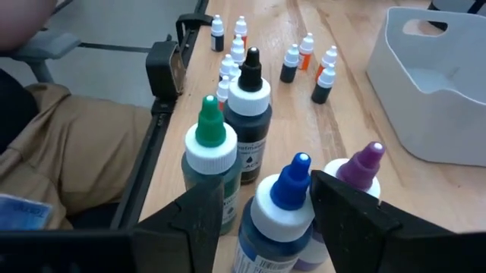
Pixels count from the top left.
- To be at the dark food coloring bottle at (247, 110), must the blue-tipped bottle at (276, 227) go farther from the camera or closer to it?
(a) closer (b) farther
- b
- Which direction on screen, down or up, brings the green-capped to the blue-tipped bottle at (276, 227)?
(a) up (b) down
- b
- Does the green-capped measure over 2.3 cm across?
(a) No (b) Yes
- a
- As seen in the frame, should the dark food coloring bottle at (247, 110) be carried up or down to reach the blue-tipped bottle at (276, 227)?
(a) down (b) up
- a
